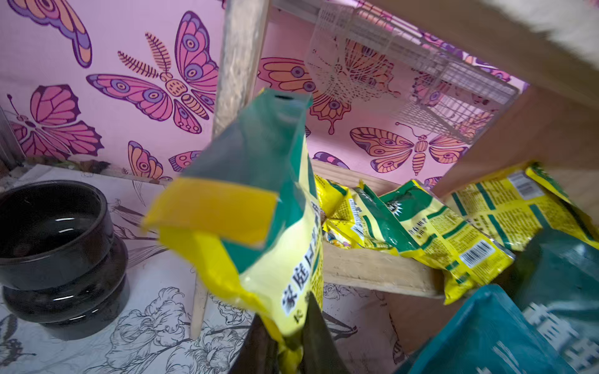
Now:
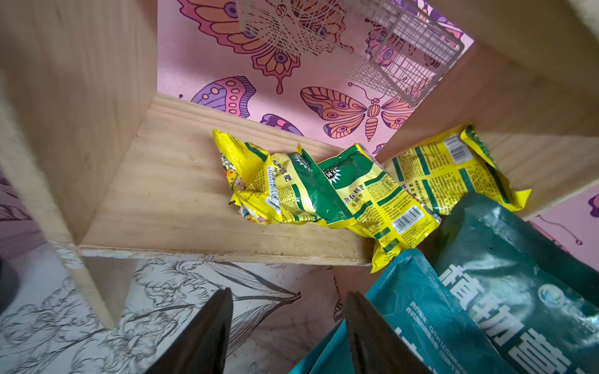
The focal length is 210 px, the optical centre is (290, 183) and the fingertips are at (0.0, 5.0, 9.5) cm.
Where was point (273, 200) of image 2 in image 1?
[358, 227]
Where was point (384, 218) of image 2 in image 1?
[451, 251]
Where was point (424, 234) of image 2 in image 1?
[497, 270]
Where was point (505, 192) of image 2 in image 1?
[587, 229]
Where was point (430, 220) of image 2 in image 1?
[503, 256]
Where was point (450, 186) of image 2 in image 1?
[521, 222]
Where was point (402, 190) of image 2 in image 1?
[467, 225]
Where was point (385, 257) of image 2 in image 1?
[458, 289]
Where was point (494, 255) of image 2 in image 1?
[584, 295]
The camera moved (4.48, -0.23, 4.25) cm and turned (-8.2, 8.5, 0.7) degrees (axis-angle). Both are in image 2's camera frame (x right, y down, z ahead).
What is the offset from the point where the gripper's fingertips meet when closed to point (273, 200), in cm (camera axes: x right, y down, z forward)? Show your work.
In image 1: (358, 227)
Lens distortion: small
Corrected for the turn = (358, 227) rotated by (8.2, -8.5, -0.7) degrees = (324, 195)
Disparity in x = 324 − 273 = 51 px
Pixels from centre = 324 − 290 = 34 px
Depth = (focal length × move right − pixels from centre × move ahead) ÷ disparity = (210 × 4.48 − 34 × 4.25) ÷ 51 = (940.8 − 144.5) ÷ 51 = 796.3 ÷ 51 = 15.6 cm
Right of the camera = (x − centre x) × depth ÷ focal length = (273 − 290) × 15.6 ÷ 210 = -1.3 cm
Down from the camera = (y − centre y) × depth ÷ focal length = (200 − 183) × 15.6 ÷ 210 = 1.3 cm
Offset = (right, down, depth) − fingertips = (-1.3, 1.3, 15.6) − (0.0, 5.0, 9.5) = (-1.3, -3.7, 6.1) cm
If I closed now, would that point be between the fingertips? no
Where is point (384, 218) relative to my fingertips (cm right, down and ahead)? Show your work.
In image 1: (451, 251)
Lens distortion: small
Corrected for the turn = (451, 251) rotated by (8.2, -8.5, -0.7) degrees = (403, 213)
Disparity in x = 403 − 384 = 19 px
Pixels from centre = 403 − 290 = 113 px
Depth = (focal length × move right − pixels from centre × move ahead) ÷ disparity = (210 × 4.48 − 113 × 4.25) ÷ 19 = (940.8 − 480.25) ÷ 19 = 460.55 ÷ 19 = 24.2 cm
Right of the camera ≈ 10.9 cm
Down from the camera ≈ 3.8 cm
Offset = (right, down, depth) − fingertips = (10.9, 3.8, 24.2) − (0.0, 5.0, 9.5) = (10.9, -1.2, 14.7) cm
If I closed now, would that point be between the fingertips? no
